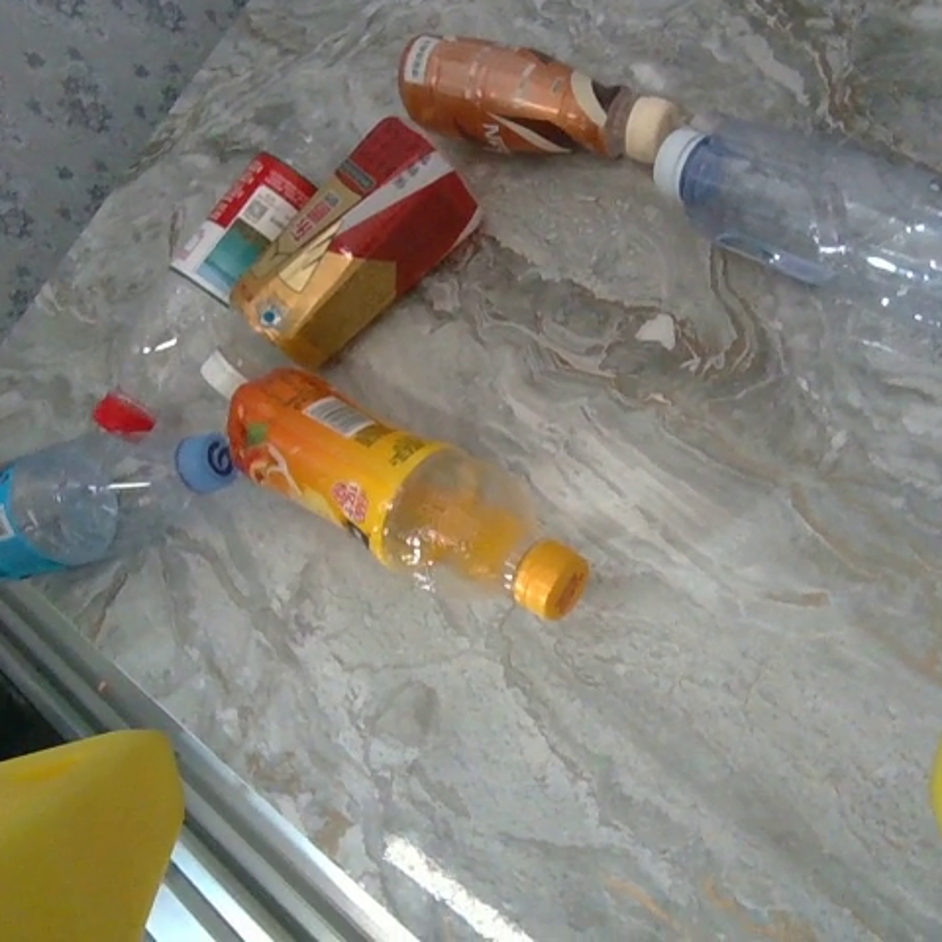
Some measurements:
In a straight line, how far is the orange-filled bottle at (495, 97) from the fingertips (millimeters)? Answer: 408 mm
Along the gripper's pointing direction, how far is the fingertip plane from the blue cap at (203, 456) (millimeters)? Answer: 306 mm
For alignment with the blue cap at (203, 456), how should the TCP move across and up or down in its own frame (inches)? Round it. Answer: 7 in left and 4 in down
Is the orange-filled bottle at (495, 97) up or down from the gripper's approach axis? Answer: up
